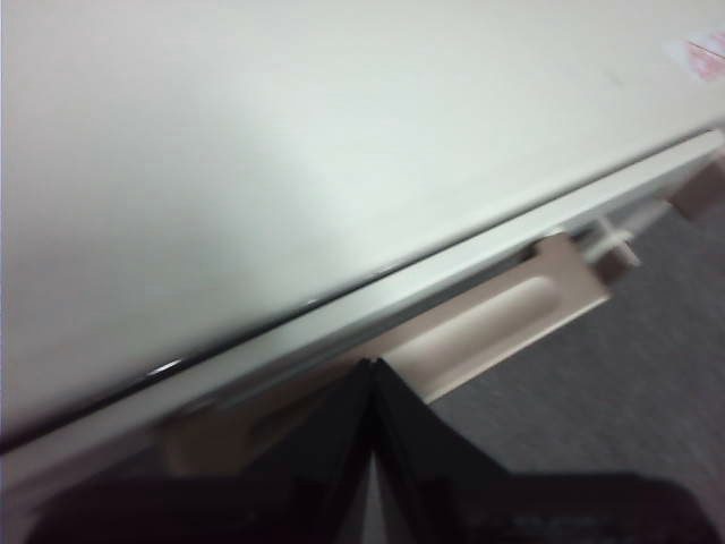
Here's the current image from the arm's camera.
Which one is less deep in the scene, pixel (154,417) or pixel (702,306)? Format: JSON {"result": "pixel (154,417)"}
how far away is pixel (346,219) from the camera in this shot
Give it in mm. Format: JSON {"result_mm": 145}
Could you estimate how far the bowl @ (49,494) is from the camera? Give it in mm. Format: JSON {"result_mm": null}
Point to a beige handle, then give the depth in mm. Format: JSON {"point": [499, 324], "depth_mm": 144}
